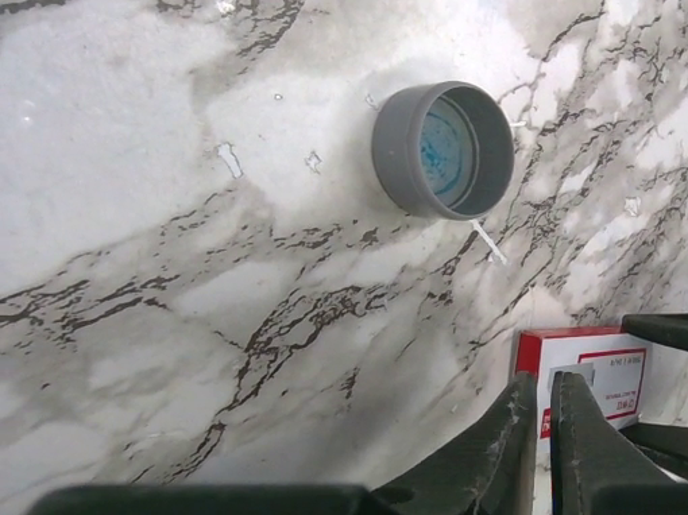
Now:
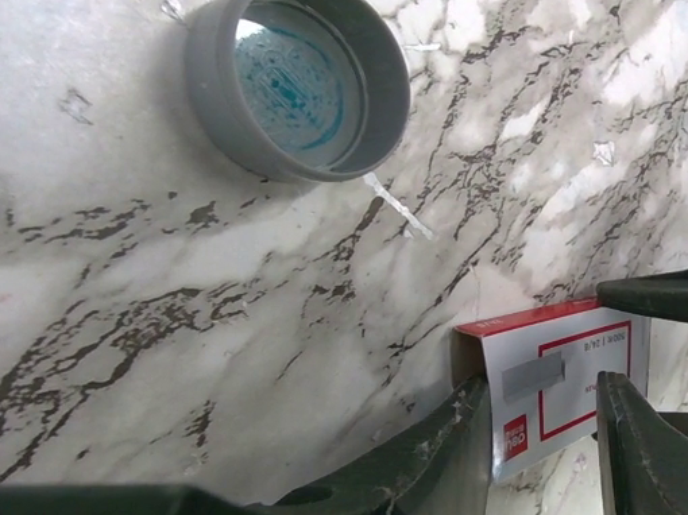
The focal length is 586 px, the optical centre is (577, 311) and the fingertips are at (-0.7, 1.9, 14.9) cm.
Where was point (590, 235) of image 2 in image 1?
[616, 270]
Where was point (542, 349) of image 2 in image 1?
[581, 358]
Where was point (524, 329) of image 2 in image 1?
[565, 339]
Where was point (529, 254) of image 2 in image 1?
[571, 281]
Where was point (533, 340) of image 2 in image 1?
[575, 350]
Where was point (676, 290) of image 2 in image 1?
out of view
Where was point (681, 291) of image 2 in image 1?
out of view
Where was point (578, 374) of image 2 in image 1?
[603, 383]
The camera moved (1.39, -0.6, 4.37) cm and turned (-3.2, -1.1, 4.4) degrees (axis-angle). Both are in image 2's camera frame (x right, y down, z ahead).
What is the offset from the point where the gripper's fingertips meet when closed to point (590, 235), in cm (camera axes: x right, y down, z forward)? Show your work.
Same point in image 1: (616, 270)
Lens distortion: small
With the camera's turn undone = (616, 270) rotated by (3.2, 1.1, -4.4) degrees = (623, 234)
Parallax in x = 623 - 590 = 33 px
Pixels from centre = 623 - 577 = 46 px
Depth = (focal length · move right - pixels from centre · move ahead) / parallax = (586 · 1.39 - 46 · 4.37) / 33 = (814.54 - 201.02) / 33 = 613.52 / 33 = 18.6 cm
Right of the camera = (x - centre x) · depth / focal length = (590 - 577) · 18.6 / 586 = 0.4 cm
Down from the camera = (y - centre y) · depth / focal length = (235 - 311) · 18.6 / 586 = -2.4 cm
Offset = (right, down, depth) - fingertips = (0.4, -2.4, 18.6) - (-0.7, 1.9, 14.9) = (1.1, -4.3, 3.7) cm
Would the fingertips close on that exact spot? no
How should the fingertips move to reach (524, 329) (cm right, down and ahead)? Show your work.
Same point in image 1: (565, 339)
Lens distortion: small
With the camera's turn undone = (565, 339) rotated by (3.2, 1.1, -4.4) degrees = (577, 307)
Parallax in x = 577 - 524 = 53 px
Pixels from centre = 577 - 577 = 0 px
Depth = (focal length · move right - pixels from centre · move ahead) / parallax = (586 · 1.39 - 0 · 4.37) / 53 = (814.54 - 0) / 53 = 814.54 / 53 = 15.4 cm
Right of the camera = (x - centre x) · depth / focal length = (524 - 577) · 15.4 / 586 = -1.4 cm
Down from the camera = (y - centre y) · depth / focal length = (329 - 311) · 15.4 / 586 = 0.5 cm
Offset = (right, down, depth) - fingertips = (-1.4, 0.5, 15.4) - (-0.7, 1.9, 14.9) = (-0.7, -1.4, 0.5) cm
Would the fingertips close on that exact spot? maybe
